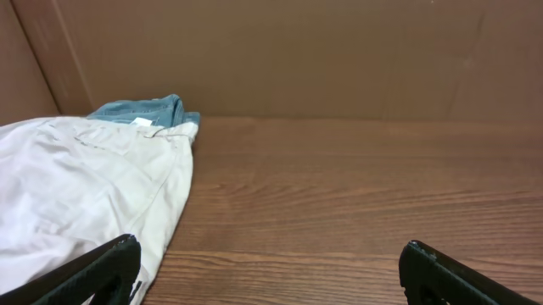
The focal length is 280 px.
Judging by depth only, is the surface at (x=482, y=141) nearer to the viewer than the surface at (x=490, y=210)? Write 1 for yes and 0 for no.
0
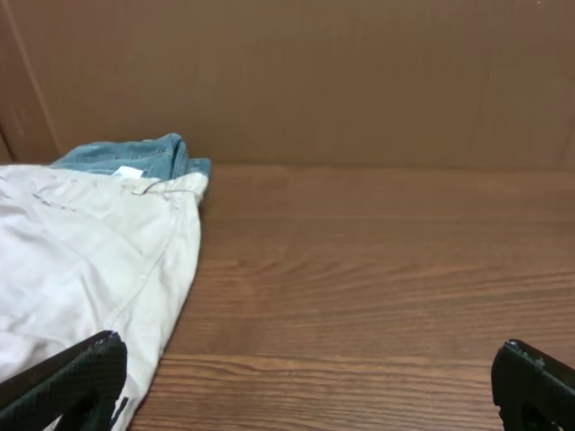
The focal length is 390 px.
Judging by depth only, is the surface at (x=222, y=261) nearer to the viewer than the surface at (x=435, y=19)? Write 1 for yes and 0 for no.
1
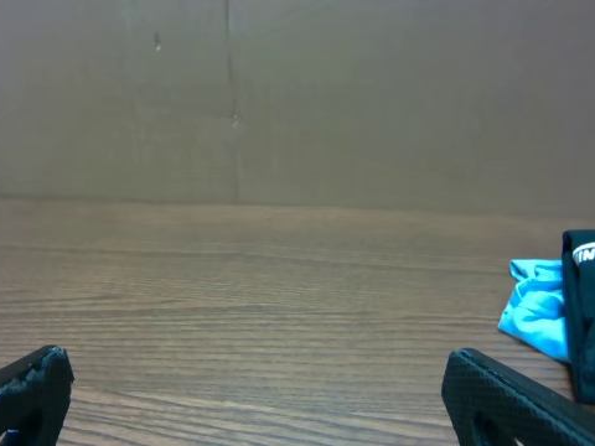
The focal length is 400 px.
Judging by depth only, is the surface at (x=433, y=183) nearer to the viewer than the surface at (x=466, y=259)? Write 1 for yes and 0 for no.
0
